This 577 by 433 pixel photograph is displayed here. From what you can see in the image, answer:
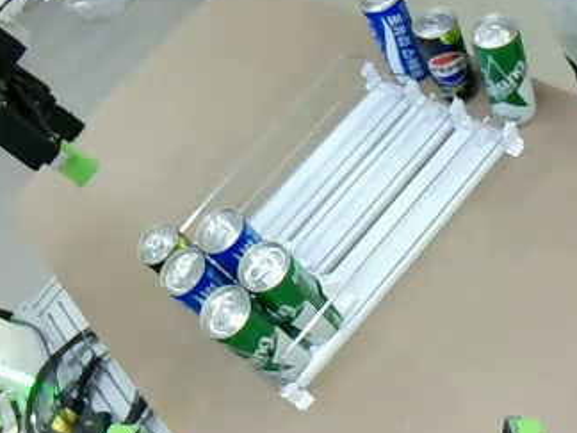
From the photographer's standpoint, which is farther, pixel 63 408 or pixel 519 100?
pixel 63 408

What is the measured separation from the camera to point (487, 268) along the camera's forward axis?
0.654m

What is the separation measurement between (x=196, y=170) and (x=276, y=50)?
0.803 ft

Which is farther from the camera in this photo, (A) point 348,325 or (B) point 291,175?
(B) point 291,175

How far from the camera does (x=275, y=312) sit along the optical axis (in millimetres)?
650

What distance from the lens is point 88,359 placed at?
919 millimetres

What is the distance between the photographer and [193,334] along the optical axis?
85.6 cm

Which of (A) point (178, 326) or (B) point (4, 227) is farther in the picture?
(B) point (4, 227)

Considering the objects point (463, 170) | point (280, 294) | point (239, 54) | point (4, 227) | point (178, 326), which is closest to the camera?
point (280, 294)

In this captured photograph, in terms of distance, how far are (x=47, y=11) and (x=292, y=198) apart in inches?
143.79

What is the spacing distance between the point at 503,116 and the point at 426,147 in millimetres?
101

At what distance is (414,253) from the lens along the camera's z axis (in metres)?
0.713

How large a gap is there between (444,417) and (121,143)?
817 mm

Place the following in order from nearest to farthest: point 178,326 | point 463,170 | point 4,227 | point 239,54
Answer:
point 463,170, point 178,326, point 239,54, point 4,227

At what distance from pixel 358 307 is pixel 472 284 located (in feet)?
0.432

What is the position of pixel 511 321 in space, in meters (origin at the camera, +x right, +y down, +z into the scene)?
(0.219, 0.103, 0.608)

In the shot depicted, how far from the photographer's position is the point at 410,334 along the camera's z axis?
2.202 feet

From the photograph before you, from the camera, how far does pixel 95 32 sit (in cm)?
329.4

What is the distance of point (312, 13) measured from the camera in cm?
107.5

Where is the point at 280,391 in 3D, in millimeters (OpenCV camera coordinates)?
(-11, 200, 726)

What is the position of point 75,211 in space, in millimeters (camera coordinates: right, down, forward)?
(-397, -12, 1168)

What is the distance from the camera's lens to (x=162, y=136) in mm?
1125

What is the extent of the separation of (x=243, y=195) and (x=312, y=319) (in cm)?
29.9
